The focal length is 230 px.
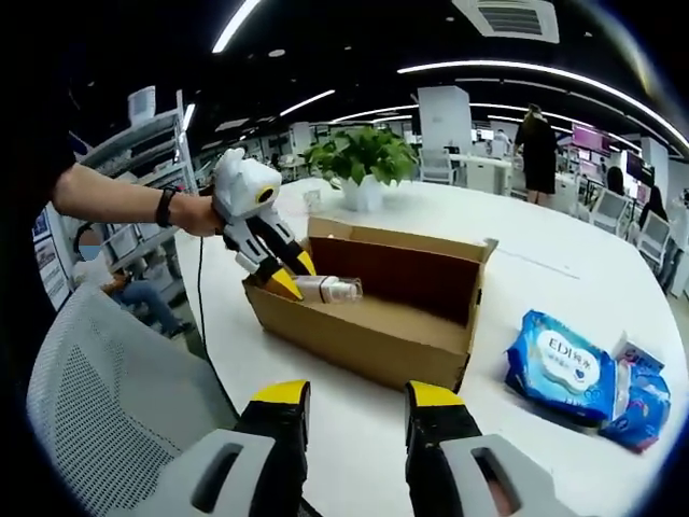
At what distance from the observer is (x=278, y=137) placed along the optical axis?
5.22 m

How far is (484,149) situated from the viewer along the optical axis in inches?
163.48

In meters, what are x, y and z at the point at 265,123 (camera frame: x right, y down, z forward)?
(-2.459, -4.195, 4.884)

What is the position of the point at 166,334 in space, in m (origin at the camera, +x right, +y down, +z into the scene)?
(-1.594, 0.494, 1.393)

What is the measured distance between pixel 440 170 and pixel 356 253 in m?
3.23

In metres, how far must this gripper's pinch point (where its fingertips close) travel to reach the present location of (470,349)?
0.09

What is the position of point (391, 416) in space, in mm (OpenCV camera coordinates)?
(38, 145, 202)

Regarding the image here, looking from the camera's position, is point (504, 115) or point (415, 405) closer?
point (415, 405)

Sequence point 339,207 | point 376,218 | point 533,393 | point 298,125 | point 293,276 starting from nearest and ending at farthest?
point 533,393, point 293,276, point 376,218, point 339,207, point 298,125

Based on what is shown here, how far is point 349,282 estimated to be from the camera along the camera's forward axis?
262 mm

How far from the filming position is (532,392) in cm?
16.4

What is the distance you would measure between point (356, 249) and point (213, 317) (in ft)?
0.98

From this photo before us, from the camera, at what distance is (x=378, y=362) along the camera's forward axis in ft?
0.71

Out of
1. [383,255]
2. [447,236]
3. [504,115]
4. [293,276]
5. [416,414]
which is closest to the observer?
[416,414]

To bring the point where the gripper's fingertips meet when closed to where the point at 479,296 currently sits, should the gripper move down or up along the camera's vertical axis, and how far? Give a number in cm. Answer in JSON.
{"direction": "up", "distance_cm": 3.3}

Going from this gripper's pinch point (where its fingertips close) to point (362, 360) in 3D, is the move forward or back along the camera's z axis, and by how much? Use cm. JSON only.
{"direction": "forward", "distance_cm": 10.3}

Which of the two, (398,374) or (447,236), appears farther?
(447,236)

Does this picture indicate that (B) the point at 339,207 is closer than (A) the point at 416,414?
No

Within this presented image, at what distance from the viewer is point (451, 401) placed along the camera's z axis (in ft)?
0.26

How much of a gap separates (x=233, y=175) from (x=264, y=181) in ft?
0.12

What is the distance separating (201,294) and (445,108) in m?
6.03

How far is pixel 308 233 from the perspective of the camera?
0.39 meters

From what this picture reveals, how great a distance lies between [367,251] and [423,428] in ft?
0.99

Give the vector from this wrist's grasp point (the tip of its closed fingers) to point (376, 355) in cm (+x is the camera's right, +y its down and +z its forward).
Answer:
(0.9, 2.3, 8.5)

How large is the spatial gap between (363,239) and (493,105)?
6.49 meters

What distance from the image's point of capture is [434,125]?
446.5 centimetres

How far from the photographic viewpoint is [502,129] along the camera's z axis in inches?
161.45
